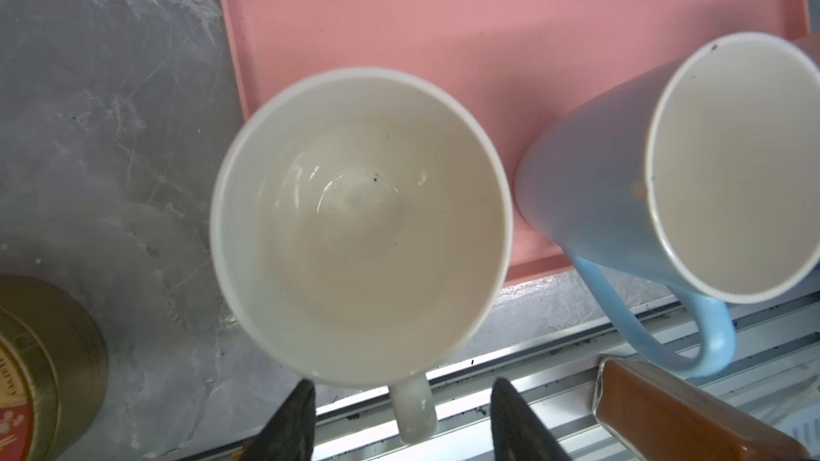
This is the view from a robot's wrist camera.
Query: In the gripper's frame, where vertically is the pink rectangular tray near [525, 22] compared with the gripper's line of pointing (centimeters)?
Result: up 9.9
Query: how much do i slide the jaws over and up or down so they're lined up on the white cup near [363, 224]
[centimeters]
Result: left 2.1; up 0.3
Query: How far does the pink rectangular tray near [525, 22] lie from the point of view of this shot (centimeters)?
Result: 20.2
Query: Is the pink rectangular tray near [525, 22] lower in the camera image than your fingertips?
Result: no
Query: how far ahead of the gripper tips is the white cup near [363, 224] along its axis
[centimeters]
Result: 9.8
